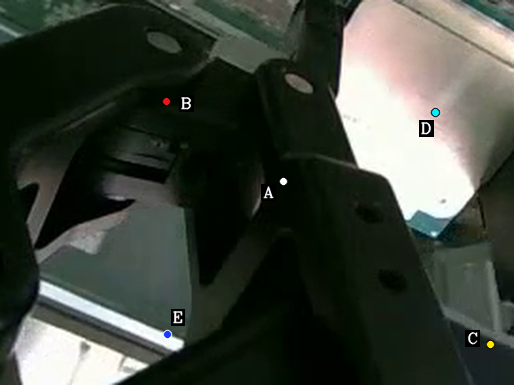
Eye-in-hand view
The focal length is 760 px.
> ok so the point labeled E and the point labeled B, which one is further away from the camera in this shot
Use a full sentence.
Of the point labeled E and the point labeled B, the one sitting further away is the point labeled E.
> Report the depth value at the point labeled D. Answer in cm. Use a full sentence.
Looking through the camera, the point labeled D is about 14.7 centimetres away.
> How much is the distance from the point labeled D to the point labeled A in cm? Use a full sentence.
Measured point to point, the point labeled D and the point labeled A are 6.6 centimetres apart.
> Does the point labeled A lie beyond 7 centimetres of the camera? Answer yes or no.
yes
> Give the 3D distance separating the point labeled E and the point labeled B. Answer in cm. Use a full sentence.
The segment joining the point labeled E and the point labeled B has a length of 19.8 centimetres.
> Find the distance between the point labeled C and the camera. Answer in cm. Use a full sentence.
Along the camera's viewing axis, the point labeled C is 8.4 centimetres out.
